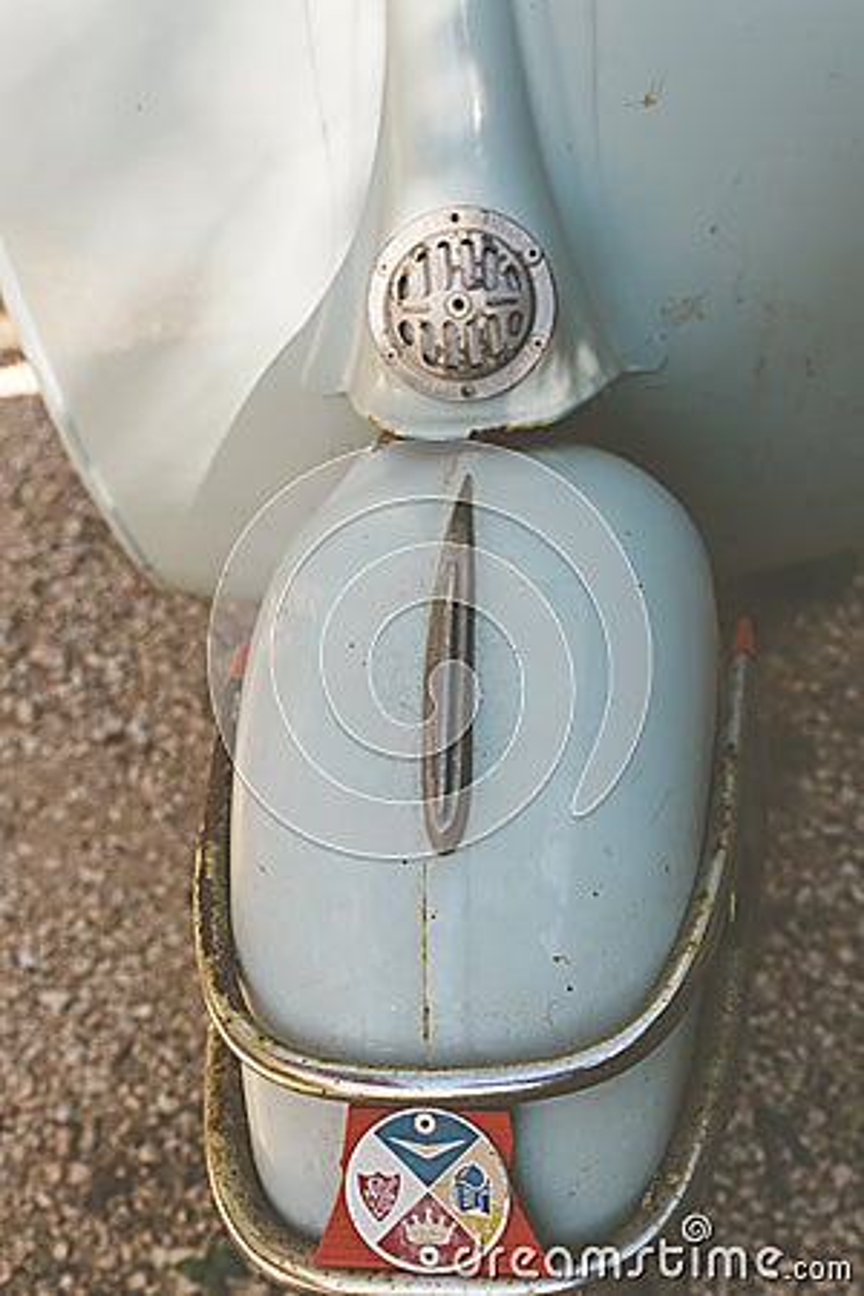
Relative to the camera, the rusty metal bar at 508,1072 sits at a depth of 1.22 metres.
From where the picture was taken, the round metal badge at 462,303 is about 1.35 metres away.
The rusty metal bar at 508,1072 and the red and blue emblem at 424,1193 sit about 0.08 metres from each other.
The 3D distance between the spot at 257,298 and the round metal badge at 462,303 comes to 0.14 metres.
Looking at the red and blue emblem and the spot at 257,298, the camera sits closer to the red and blue emblem.
Measured from the camera, the spot at 453,361 is 1.36 metres away.
The straight-line distance between the spot at 453,361 and the spot at 591,162 is 0.13 metres.
The spot at 591,162 lies at roughly 1.39 metres from the camera.
